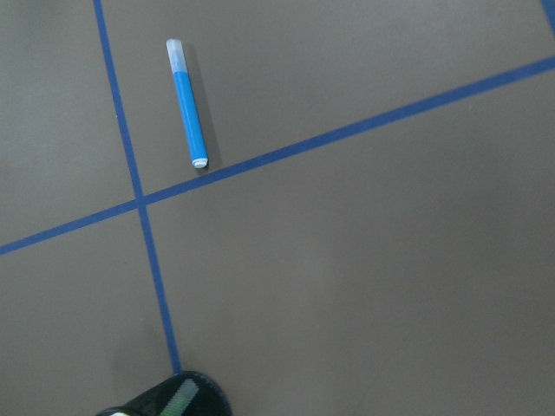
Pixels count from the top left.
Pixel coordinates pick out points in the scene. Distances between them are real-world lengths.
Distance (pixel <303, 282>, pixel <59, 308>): 0.282 m
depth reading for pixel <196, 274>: 0.387 m
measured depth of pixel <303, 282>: 0.351 m
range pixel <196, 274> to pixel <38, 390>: 0.243 m
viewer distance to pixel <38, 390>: 0.445 m
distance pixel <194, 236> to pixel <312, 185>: 0.127 m
